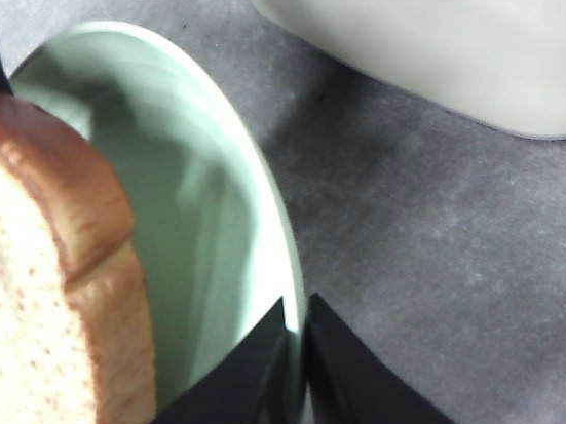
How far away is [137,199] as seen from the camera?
7.11 inches

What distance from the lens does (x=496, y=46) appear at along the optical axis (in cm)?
17.0

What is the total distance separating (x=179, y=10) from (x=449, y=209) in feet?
0.92

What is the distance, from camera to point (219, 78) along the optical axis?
340 mm

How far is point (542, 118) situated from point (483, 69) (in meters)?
0.04

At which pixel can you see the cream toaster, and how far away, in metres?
[455,24], 0.171 metres

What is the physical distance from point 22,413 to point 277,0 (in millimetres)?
231

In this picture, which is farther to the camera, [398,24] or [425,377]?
[425,377]

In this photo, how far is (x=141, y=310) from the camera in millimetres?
145

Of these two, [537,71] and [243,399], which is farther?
[537,71]

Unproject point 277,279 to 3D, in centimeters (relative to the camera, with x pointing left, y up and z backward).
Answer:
(0.1, -1.9, -12.8)

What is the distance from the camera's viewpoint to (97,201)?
0.452ft

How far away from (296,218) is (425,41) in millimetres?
122

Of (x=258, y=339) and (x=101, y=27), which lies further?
(x=101, y=27)

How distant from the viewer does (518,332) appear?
21.4cm

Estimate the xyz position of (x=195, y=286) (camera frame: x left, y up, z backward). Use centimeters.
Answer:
(3.1, -2.6, -16.5)

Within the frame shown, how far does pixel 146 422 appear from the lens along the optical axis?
16.0cm

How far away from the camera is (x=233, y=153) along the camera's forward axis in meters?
0.14
